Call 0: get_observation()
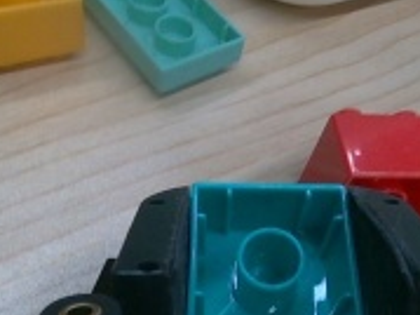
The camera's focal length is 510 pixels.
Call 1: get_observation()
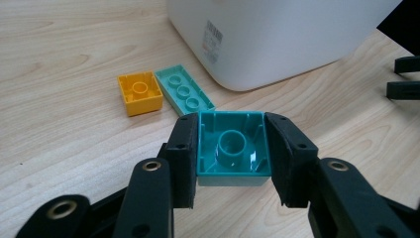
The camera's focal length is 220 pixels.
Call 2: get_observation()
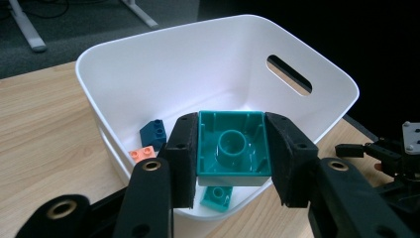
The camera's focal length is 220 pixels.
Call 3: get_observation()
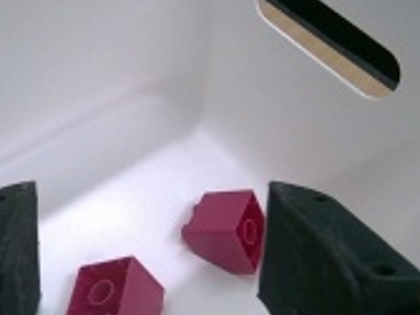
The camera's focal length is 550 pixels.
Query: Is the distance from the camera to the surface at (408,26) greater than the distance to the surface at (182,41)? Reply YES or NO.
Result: NO
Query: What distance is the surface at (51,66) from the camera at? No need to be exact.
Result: 27 cm
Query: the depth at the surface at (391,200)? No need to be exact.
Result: 27 cm
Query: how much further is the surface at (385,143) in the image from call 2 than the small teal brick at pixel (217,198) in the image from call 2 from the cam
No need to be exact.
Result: 7 cm
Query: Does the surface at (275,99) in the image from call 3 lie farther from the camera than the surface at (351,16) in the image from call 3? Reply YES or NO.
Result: YES
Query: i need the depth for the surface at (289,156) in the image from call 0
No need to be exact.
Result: 16 cm
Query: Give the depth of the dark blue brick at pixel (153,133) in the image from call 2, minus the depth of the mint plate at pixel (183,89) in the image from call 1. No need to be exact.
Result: 6 cm
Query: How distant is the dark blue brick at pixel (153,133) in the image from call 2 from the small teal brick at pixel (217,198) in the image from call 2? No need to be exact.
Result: 11 cm
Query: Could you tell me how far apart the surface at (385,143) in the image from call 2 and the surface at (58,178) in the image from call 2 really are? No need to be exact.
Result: 46 cm
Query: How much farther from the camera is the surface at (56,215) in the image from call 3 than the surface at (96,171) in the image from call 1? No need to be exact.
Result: 12 cm
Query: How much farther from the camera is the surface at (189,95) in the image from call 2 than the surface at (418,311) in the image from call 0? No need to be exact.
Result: 27 cm
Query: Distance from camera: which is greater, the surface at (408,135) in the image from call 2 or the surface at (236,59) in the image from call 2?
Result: The surface at (236,59) in the image from call 2
